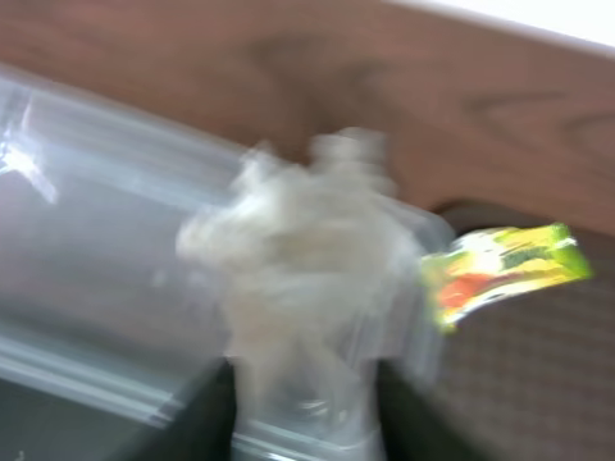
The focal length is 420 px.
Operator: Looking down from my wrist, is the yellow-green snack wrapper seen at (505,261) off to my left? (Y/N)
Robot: N
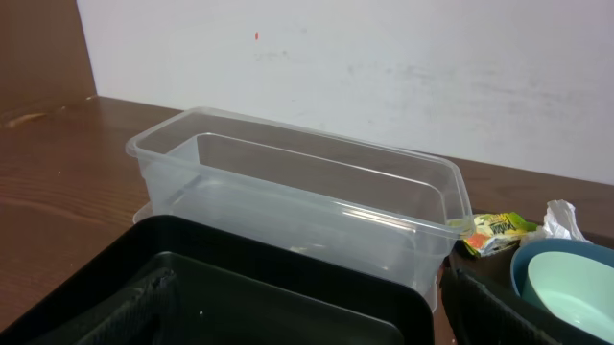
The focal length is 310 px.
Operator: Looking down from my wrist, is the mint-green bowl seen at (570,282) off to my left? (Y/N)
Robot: N
